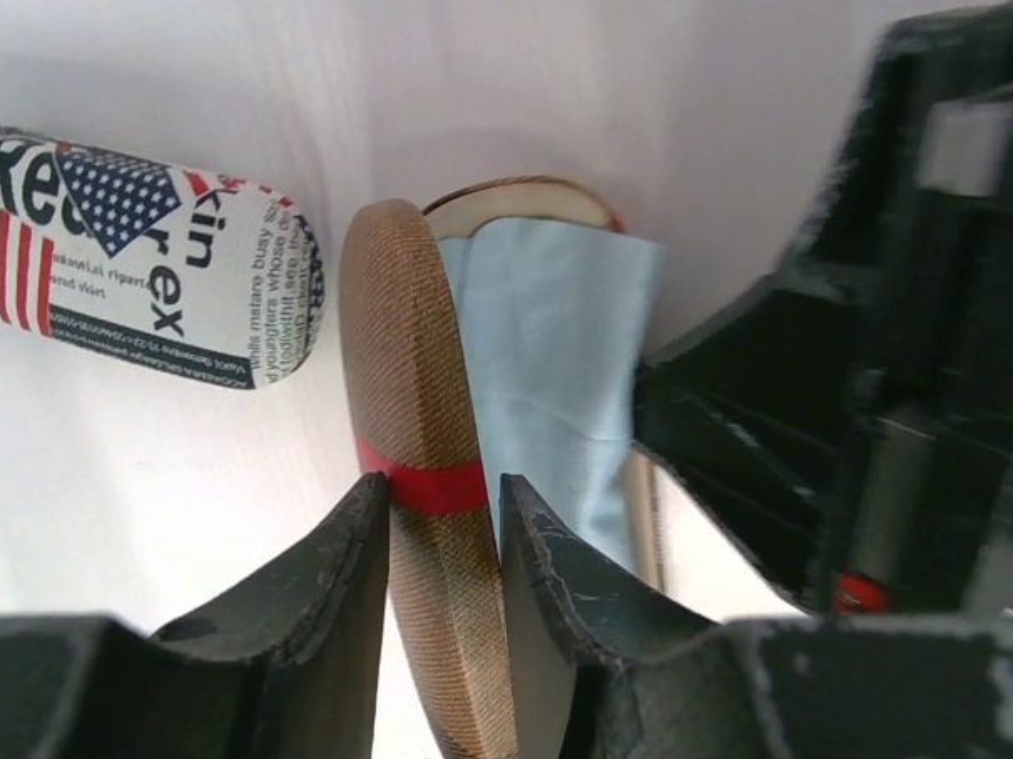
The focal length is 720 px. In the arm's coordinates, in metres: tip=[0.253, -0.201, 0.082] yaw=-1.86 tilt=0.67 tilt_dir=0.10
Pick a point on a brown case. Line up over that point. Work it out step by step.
Brown case: at (408, 335)
Spot straight below the gripper: (443, 491)
Offset right in the image: about -0.006 m
Offset up in the image: about 0.033 m
Image right, in the arm's axes = (cos(yaw), sin(yaw)) = (cos(-1.86), sin(-1.86)) = (-0.285, -0.958)
Image up, in the arm's axes = (-sin(yaw), cos(yaw)) = (0.958, -0.285)
Move = offset right * image right + offset up * image up = -0.006 * (-0.285, -0.958) + 0.033 * (0.958, -0.285) = (0.033, -0.004) m
New position = tip + move = (0.253, -0.201) + (0.033, -0.004) = (0.286, -0.205) m
Length of the move = sqrt(0.033^2 + (-0.004)^2) = 0.033 m
Lined up already (within 0.02 m)? 0.033 >= 0.02, so no
